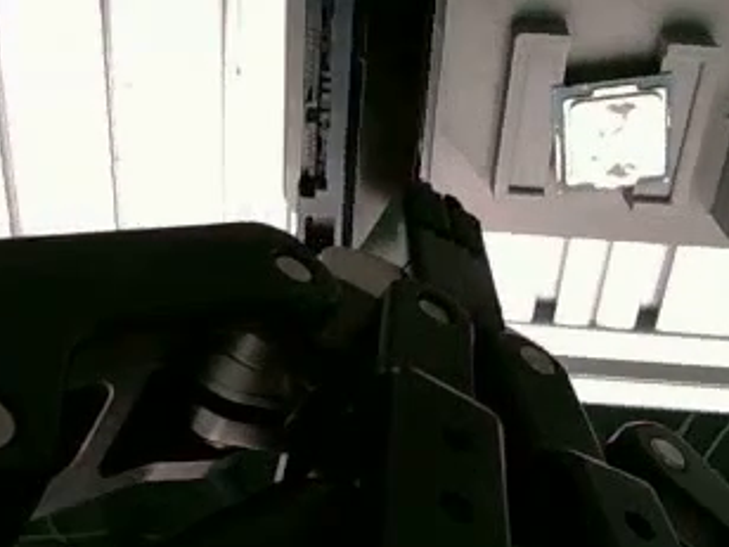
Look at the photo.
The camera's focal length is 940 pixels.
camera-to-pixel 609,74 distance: 31 centimetres
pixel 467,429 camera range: 10 centimetres
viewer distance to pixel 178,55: 32 centimetres
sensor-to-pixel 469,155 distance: 32 centimetres
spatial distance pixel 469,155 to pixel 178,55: 10 centimetres
